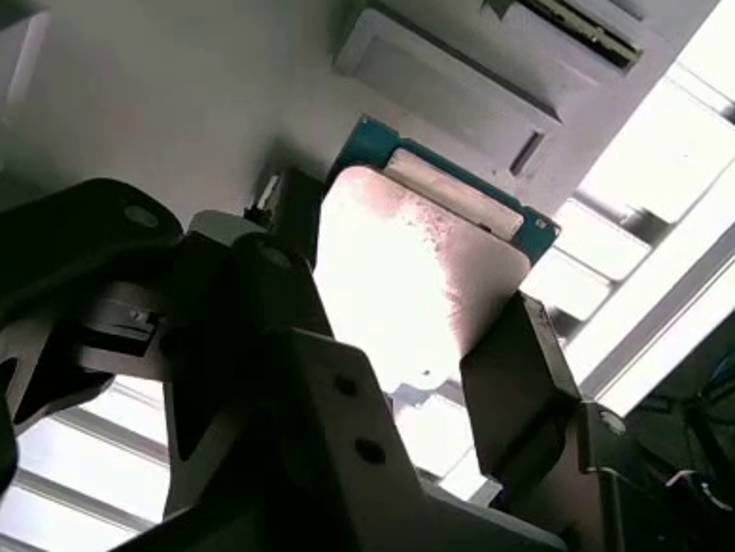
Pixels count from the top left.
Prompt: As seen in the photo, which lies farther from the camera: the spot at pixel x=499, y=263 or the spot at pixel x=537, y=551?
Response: the spot at pixel x=499, y=263

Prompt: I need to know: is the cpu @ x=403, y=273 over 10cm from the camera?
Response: yes

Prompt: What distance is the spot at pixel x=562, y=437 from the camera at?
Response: 12.0cm

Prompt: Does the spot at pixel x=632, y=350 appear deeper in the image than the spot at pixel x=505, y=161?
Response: yes

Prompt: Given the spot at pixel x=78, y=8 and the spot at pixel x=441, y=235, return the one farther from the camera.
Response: the spot at pixel x=78, y=8

